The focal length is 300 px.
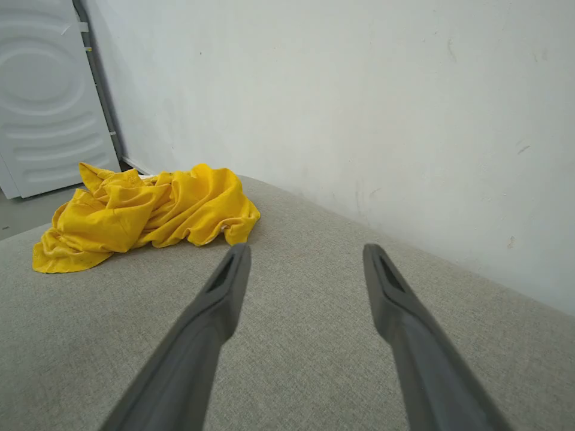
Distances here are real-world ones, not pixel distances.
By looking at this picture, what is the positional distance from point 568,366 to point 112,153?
176.8cm

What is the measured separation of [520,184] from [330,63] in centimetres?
35.0

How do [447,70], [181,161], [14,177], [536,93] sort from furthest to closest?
[14,177] > [181,161] > [447,70] > [536,93]

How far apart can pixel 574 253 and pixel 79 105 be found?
171.3cm

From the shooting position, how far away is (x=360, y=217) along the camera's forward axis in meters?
0.579

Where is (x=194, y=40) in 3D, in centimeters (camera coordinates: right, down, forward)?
(-24.0, -45.5, 77.4)

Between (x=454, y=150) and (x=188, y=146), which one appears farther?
(x=188, y=146)

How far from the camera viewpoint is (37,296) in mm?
298

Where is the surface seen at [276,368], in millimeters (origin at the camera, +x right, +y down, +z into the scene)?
(-8, 109, 212)

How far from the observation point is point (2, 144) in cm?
123.4

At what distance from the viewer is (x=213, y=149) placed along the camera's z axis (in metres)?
0.916

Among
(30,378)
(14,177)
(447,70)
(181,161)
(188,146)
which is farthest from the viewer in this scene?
(14,177)

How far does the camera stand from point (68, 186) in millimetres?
1468

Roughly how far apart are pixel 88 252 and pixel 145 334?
0.455 feet

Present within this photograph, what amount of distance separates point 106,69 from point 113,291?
1.468 metres

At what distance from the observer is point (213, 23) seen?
69.5cm

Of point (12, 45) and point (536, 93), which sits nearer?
point (536, 93)

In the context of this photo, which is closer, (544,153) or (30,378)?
(30,378)

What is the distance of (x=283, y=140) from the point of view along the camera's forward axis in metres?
0.668

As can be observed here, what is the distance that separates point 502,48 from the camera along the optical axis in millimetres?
319

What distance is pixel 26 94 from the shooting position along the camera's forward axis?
3.959ft

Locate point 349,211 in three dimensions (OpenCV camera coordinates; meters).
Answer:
(0.126, -0.009, 0.596)
